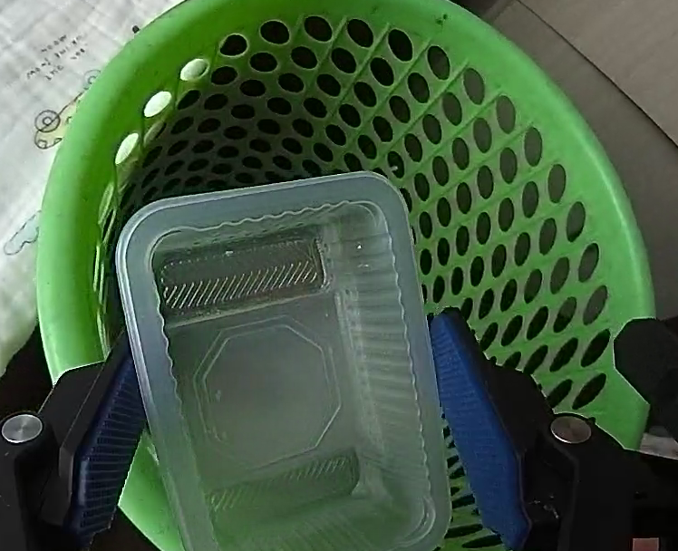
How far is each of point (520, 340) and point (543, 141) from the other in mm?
112

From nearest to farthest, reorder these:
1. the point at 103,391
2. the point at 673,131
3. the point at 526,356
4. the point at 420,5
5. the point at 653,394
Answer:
1. the point at 103,391
2. the point at 653,394
3. the point at 420,5
4. the point at 526,356
5. the point at 673,131

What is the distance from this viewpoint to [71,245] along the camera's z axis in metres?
0.15

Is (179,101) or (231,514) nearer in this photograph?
(231,514)

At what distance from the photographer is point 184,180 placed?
30.6 cm

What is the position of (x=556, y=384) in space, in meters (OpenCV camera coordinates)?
(0.112, 0.060, 0.273)

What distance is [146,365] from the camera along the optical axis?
0.335 ft

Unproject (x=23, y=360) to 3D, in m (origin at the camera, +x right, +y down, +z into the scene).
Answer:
(-0.114, 0.035, 0.181)

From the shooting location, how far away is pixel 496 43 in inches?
10.12

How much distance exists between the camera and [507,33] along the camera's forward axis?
543 mm

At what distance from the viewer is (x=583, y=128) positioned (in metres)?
0.27

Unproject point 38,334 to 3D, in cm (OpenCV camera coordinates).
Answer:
(-11.1, 2.6, 18.7)

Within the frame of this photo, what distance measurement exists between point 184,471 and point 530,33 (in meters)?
0.57

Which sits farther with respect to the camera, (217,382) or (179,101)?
(179,101)

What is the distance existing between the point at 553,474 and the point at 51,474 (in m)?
0.07

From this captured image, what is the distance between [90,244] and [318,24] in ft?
0.50

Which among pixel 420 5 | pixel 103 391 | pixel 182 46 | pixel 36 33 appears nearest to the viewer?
pixel 103 391

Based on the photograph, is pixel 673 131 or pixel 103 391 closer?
pixel 103 391

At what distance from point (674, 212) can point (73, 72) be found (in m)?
0.75

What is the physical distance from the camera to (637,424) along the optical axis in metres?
0.22

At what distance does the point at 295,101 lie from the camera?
29.1 cm

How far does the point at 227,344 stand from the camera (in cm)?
13.8

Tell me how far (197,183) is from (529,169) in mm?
194
